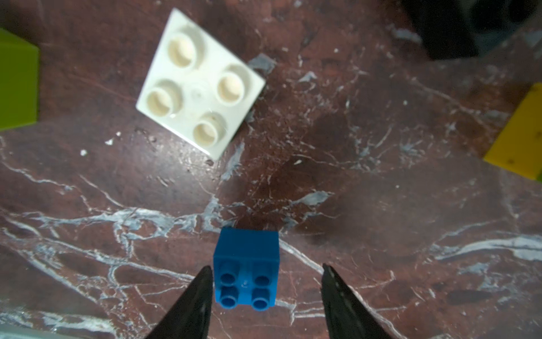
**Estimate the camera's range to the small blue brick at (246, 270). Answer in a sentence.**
It's roughly 9.2 cm from the lens.

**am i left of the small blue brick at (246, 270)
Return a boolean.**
false

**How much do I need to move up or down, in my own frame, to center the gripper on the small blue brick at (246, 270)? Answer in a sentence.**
That's 0.5 cm up, gripper frame.

